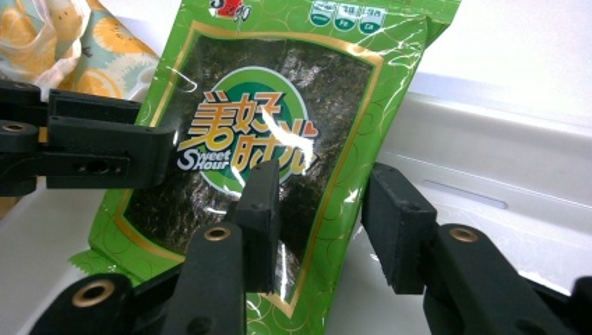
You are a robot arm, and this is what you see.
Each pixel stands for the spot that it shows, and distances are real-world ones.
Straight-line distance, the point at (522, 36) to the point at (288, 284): 0.208 m.
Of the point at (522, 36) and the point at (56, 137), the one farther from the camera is the point at (522, 36).
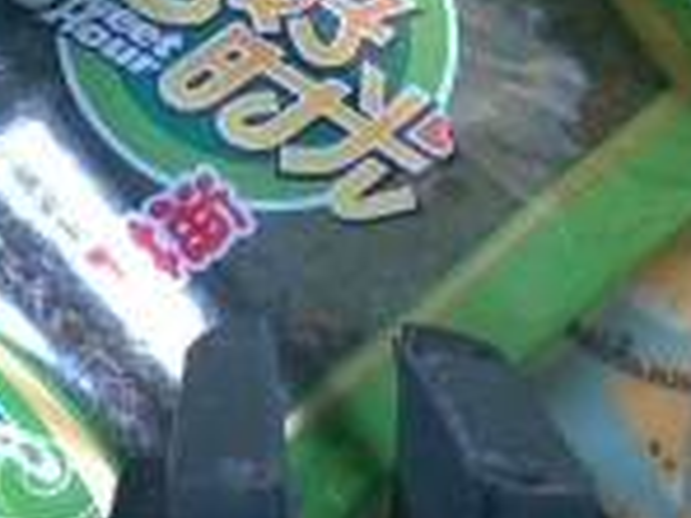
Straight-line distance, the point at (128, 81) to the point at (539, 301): 0.050 m.
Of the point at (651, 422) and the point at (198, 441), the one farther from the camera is the point at (651, 422).
